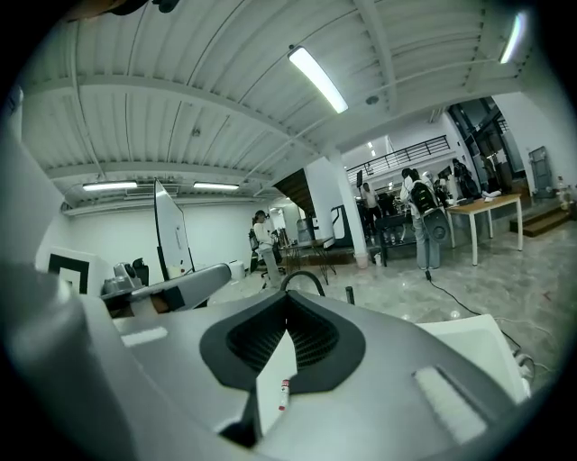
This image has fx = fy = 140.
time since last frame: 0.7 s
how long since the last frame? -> 0.7 s
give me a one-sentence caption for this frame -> Fisheye view from a robot-mounted camera of a bright white workshop with several people in the background.
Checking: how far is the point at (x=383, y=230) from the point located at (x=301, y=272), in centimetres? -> 239 cm
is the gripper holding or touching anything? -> Can't tell, no clear grasp visible
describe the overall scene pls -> A wide fisheye shot of an indoor space with white walls, a ribbed white ceiling and bright strip lights. Smooth grey surfaces and a black recessed piece fill the foreground. Several people stand farther back, near a wooden-topped table with white legs on a shiny marbled floor.
